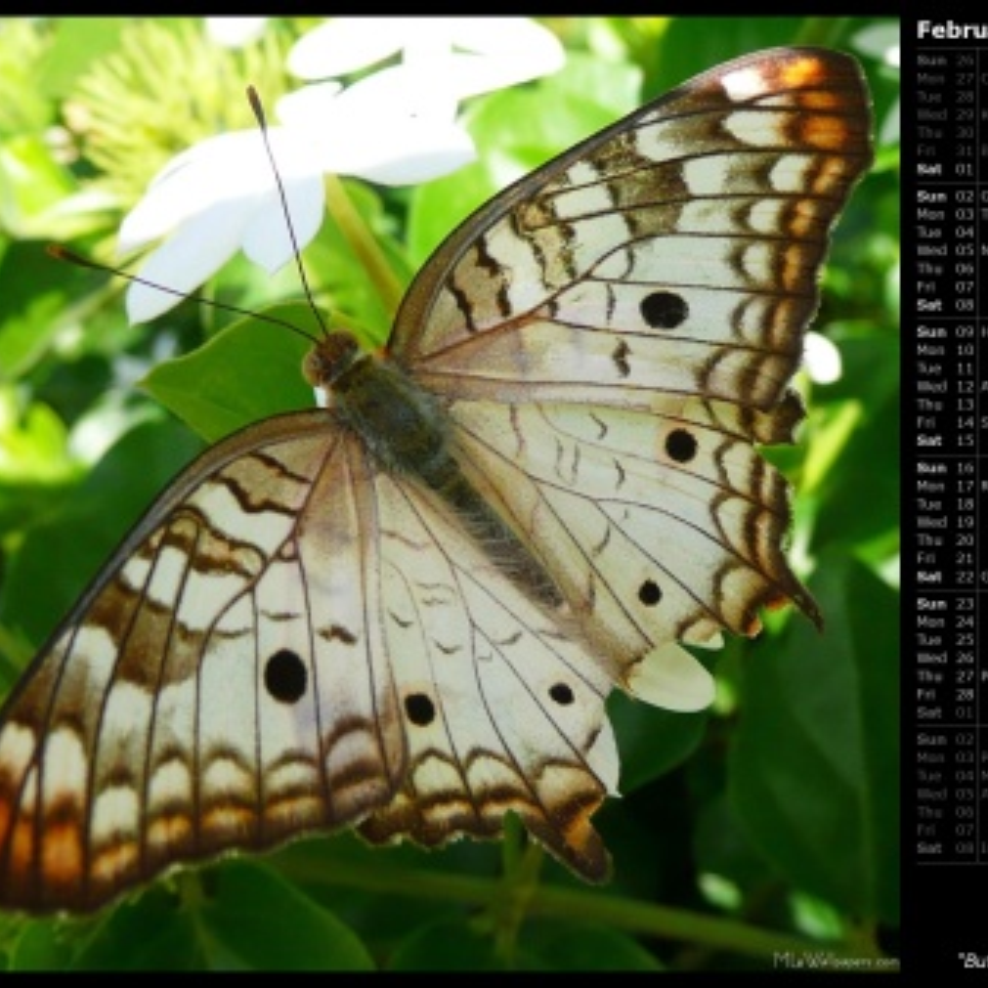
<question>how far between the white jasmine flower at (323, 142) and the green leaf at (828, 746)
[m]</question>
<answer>approximately 0.049 meters</answer>
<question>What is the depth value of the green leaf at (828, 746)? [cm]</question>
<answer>approximately 17.2 centimeters</answer>
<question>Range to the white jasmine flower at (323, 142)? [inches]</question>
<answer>approximately 6.0 inches</answer>
